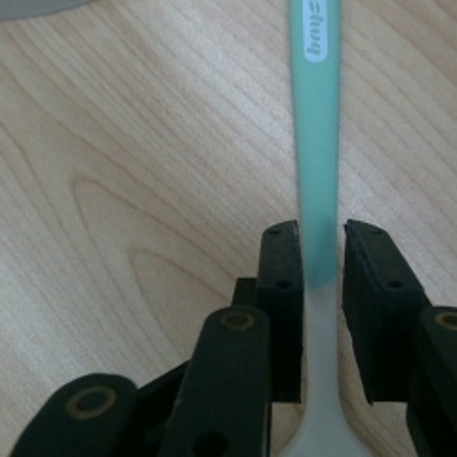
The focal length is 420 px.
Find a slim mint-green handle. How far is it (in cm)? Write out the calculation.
Position in the image: (309, 109)
Endpoints: (298, 143), (337, 143)
Apparent size = 337 - 298 = 39 px
True size ~ 1.2 cm
Depth = focal length * true size / apparent size = 420 * 1.2 / 39 = 12.9 cm
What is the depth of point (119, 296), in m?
0.128
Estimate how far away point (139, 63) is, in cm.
12.9
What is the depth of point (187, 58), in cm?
12.9
